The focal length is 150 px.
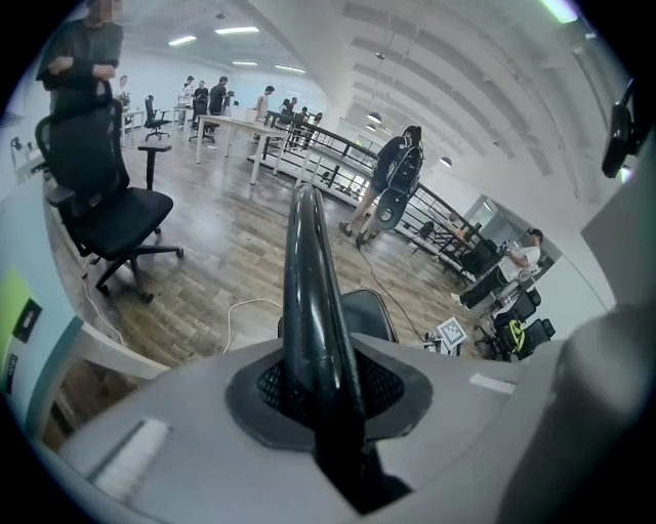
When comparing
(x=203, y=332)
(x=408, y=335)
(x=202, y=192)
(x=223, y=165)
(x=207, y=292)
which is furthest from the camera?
(x=223, y=165)

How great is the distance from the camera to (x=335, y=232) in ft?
6.242

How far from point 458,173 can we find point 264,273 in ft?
21.681

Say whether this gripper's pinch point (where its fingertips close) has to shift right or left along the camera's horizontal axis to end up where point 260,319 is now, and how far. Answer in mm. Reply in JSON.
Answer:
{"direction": "left", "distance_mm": 410}

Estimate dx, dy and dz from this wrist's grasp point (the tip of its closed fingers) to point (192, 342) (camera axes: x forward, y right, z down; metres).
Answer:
(0.486, -0.715, 0.392)

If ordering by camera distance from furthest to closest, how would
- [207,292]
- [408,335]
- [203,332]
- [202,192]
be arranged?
[202,192] > [408,335] > [207,292] > [203,332]

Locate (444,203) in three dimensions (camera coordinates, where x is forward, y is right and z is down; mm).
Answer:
(2363, 2164, -1014)

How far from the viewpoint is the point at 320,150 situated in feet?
5.344

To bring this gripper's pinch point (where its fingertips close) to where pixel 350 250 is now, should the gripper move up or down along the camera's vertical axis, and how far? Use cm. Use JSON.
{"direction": "up", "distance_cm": 14.3}

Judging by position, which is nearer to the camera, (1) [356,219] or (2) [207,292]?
(2) [207,292]

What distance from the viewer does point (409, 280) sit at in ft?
6.105

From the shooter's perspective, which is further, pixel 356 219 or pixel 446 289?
pixel 446 289

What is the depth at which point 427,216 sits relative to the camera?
2.583m

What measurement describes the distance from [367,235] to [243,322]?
1.779m

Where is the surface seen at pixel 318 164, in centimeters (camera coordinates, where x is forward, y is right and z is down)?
(232.1, -14.4, -155.1)

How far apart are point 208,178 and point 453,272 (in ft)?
15.659

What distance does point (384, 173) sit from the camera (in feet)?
4.548

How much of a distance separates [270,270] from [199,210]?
0.983 metres

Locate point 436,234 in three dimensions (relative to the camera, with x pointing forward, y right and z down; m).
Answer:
(2.752, 2.223, -0.471)

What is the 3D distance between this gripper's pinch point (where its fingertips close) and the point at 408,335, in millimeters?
1500

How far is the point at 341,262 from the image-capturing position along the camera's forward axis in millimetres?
1554

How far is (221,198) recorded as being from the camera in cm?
147.2

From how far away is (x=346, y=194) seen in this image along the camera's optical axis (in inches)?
107.15

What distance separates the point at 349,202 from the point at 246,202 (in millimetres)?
1789

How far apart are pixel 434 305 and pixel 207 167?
377.9 centimetres

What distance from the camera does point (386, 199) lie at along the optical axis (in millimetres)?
1482

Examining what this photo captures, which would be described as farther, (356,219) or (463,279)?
(463,279)
